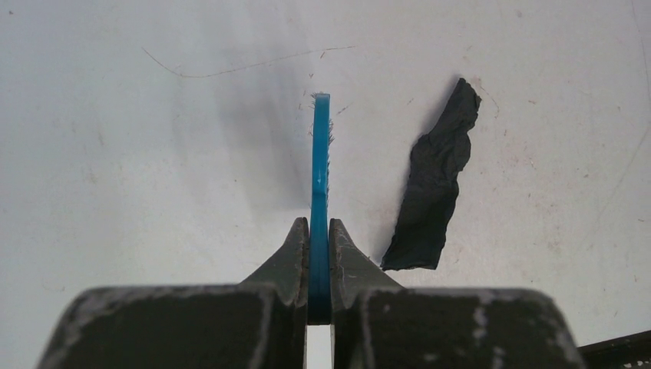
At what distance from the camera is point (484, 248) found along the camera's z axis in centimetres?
30.2

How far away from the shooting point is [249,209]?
0.273 meters

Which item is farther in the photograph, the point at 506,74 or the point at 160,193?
the point at 506,74

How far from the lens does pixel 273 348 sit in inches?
1.49

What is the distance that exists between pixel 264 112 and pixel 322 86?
0.052m

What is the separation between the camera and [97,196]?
25.8cm

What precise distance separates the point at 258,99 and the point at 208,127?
46mm

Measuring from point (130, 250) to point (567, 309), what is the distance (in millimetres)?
402

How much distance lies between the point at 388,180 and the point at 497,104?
11.9 centimetres

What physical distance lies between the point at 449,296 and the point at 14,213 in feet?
1.094

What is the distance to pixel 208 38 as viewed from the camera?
258mm

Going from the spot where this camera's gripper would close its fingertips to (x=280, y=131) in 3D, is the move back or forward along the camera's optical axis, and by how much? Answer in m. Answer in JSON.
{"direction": "forward", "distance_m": 0.122}

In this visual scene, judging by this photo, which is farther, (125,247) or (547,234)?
(547,234)

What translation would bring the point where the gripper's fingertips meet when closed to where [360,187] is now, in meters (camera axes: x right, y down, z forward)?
(0.030, -0.017, 0.134)

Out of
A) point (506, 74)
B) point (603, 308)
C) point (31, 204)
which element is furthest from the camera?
point (603, 308)

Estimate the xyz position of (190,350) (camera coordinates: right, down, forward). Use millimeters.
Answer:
(-13, 16, 31)

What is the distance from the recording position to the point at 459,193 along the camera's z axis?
0.294 meters

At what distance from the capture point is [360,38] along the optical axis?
10.74 inches

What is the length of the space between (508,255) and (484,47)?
190mm

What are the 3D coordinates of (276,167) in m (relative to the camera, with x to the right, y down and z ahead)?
(-0.042, -0.015, 0.273)

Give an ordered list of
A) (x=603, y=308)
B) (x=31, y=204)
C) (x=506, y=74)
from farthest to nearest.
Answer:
(x=603, y=308) → (x=506, y=74) → (x=31, y=204)

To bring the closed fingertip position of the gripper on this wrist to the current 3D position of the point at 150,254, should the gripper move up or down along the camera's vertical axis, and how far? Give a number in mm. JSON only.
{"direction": "down", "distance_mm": 38}

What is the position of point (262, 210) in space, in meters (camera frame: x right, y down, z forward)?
(-0.054, 0.020, 0.274)

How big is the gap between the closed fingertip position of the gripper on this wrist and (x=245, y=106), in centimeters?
15.6

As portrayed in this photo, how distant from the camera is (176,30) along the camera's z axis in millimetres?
255

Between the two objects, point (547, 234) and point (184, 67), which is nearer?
point (184, 67)

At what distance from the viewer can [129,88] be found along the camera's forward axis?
254 mm
